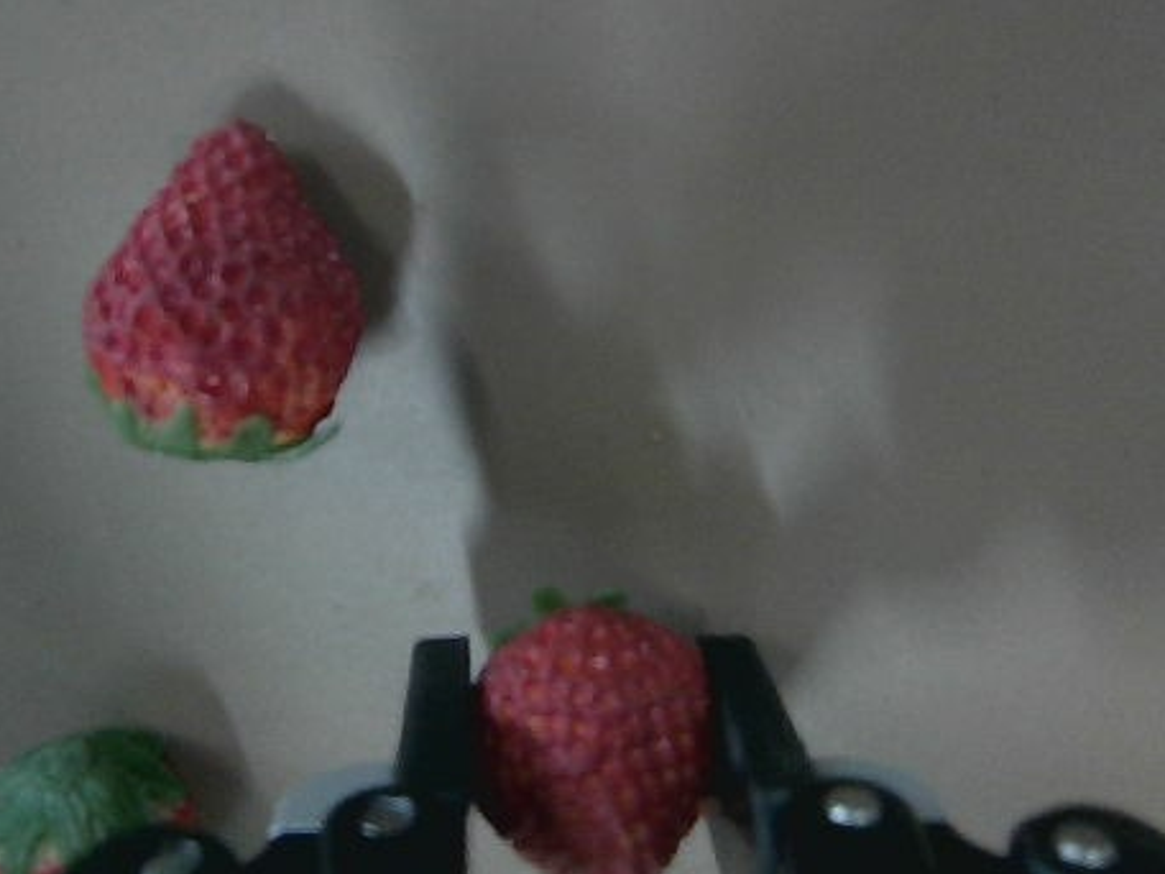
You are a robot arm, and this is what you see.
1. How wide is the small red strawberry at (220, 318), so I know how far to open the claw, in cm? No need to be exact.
Best guess: 3 centimeters.
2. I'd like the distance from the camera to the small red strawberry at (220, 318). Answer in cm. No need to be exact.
13 centimeters, roughly.
